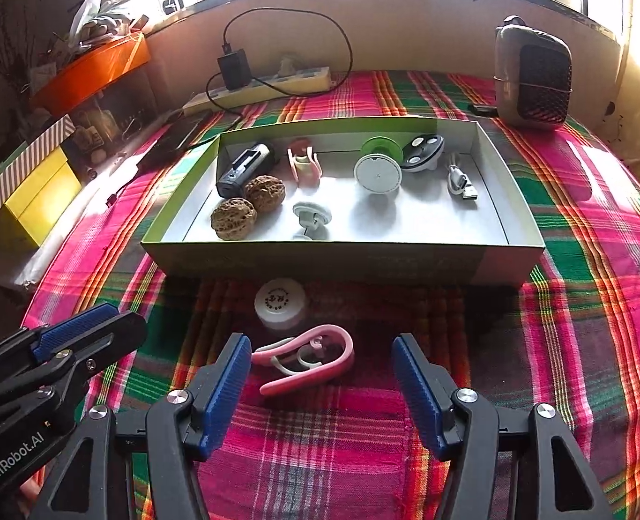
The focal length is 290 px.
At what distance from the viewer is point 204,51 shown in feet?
1.456

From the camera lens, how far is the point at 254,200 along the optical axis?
19.9 centimetres

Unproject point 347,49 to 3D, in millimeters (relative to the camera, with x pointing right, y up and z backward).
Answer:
(52, 392, -432)

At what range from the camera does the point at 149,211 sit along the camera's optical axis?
0.838 ft

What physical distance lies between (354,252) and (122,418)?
0.400ft

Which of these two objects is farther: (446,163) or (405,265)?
(446,163)

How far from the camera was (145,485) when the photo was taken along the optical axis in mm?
99

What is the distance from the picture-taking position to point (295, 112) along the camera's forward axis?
0.342 m

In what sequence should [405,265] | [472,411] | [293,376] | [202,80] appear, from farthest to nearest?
[202,80] > [405,265] > [293,376] > [472,411]

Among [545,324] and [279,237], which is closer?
[545,324]

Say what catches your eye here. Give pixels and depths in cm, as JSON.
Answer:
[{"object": "walnuts", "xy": [245, 205], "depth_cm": 18.6}, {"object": "white jar", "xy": [279, 304], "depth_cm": 14.2}, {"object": "box", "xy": [344, 263], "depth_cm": 14.9}, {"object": "pink clip", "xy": [304, 362], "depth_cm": 12.6}]

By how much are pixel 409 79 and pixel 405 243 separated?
1.377 feet

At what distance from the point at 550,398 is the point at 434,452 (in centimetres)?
9.5

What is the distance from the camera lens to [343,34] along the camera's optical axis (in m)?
0.403

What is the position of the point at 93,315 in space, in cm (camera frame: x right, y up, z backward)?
(-12.6, -3.0, -12.2)

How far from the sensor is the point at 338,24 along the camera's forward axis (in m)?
0.395

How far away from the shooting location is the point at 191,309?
6.68 inches

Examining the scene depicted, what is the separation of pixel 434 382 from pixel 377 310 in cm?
7.2
